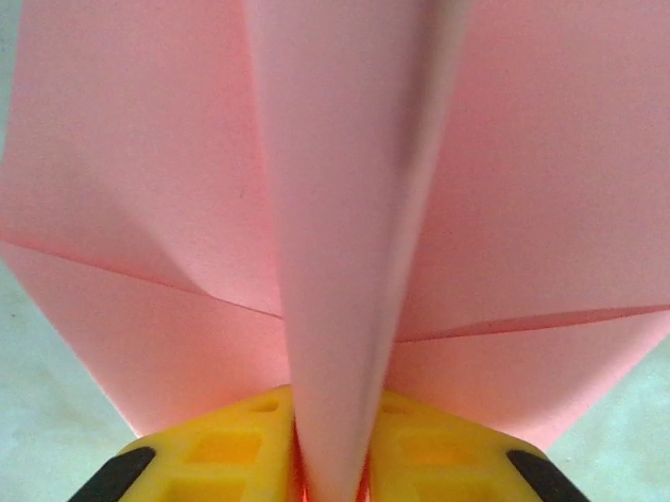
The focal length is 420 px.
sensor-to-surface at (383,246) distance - 74 mm
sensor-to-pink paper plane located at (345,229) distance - 72 mm
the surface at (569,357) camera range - 90 mm
